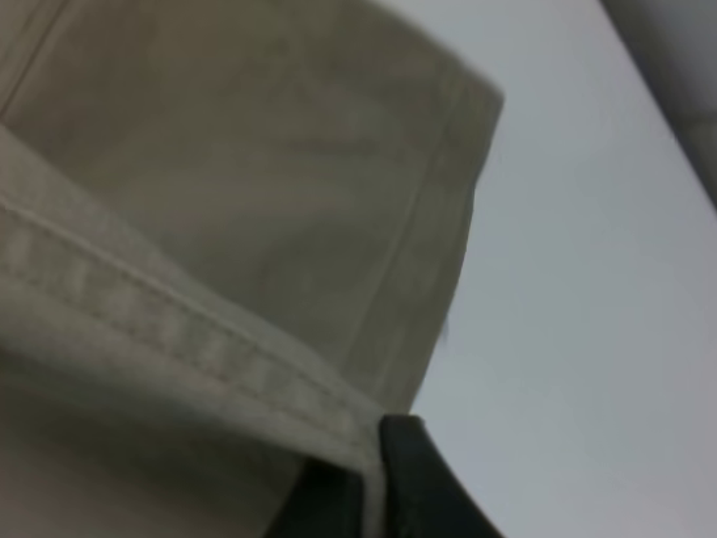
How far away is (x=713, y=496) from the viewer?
42.0 cm

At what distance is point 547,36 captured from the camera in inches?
14.93

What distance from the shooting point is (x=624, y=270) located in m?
0.40

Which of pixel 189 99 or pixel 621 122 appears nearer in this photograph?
pixel 189 99

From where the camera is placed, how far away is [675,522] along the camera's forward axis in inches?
16.13

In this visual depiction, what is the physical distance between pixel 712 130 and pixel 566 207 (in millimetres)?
86

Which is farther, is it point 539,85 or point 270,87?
point 539,85

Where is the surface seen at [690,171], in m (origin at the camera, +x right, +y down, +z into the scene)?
(0.169, -0.050, 0.415)

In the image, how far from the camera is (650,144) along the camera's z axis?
0.40m

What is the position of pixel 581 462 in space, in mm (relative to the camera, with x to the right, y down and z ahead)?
(107, 93, 387)

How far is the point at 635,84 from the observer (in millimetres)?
400

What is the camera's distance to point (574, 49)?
0.39 meters

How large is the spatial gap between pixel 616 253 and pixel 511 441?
10.6 cm

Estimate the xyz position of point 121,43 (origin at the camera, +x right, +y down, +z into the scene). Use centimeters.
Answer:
(-8.1, -7.7, 27.4)

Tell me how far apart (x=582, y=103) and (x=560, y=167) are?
34mm

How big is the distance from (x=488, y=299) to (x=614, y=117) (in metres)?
0.11

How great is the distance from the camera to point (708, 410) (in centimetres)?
41.8

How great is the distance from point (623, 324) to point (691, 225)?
0.07 meters

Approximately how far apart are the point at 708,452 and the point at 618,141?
16.7 centimetres

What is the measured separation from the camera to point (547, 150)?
1.247 ft
